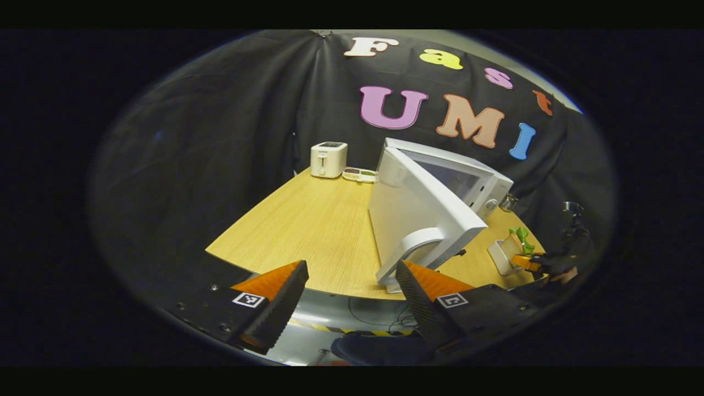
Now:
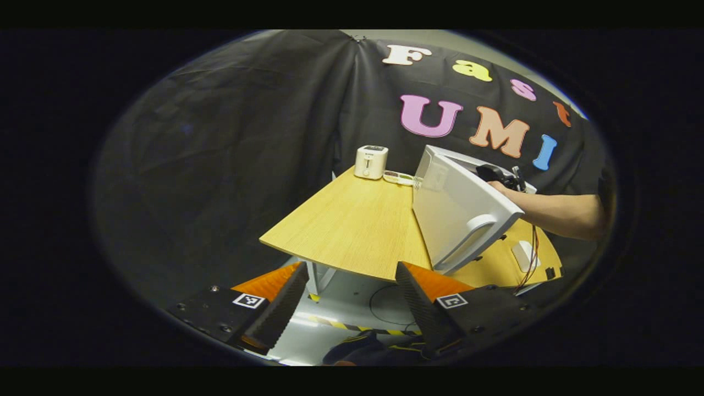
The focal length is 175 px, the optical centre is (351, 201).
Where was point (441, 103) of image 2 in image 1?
[404, 93]
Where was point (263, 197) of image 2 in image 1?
[219, 204]
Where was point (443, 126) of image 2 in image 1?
[407, 117]
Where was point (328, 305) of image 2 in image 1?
[308, 308]
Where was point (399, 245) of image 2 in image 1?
[349, 252]
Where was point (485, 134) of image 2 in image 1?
[454, 123]
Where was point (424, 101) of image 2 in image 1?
[386, 92]
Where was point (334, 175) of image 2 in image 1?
[295, 174]
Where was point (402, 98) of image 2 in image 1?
[362, 90]
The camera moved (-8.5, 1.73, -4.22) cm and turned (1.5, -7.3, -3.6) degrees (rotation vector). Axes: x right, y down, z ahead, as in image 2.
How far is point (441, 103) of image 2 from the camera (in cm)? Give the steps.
Match in image 1: (404, 93)
Lens distortion: too large to triangulate
Depth ≈ 65.2 cm
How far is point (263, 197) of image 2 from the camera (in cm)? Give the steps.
Match in image 1: (219, 204)
Lens distortion: too large to triangulate
Depth ≈ 63.9 cm
